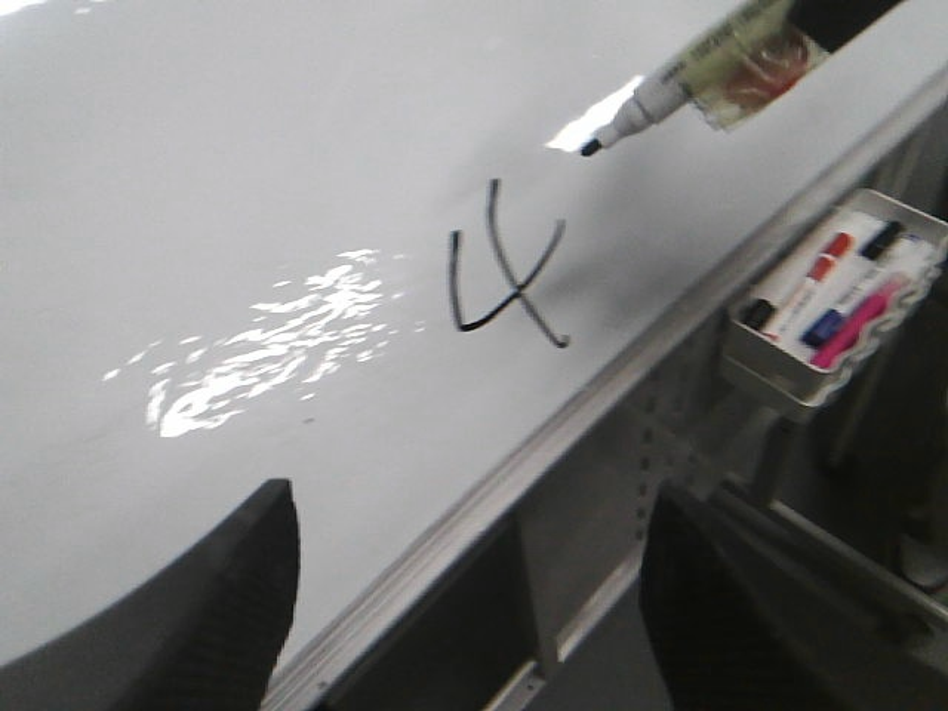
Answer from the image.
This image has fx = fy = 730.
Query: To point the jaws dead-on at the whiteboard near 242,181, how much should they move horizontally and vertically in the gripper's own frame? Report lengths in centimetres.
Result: 8.6 cm left and 2.5 cm up.
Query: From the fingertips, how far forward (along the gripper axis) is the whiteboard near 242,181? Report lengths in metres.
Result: 0.186 m.
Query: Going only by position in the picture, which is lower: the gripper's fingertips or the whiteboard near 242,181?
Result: The gripper's fingertips.
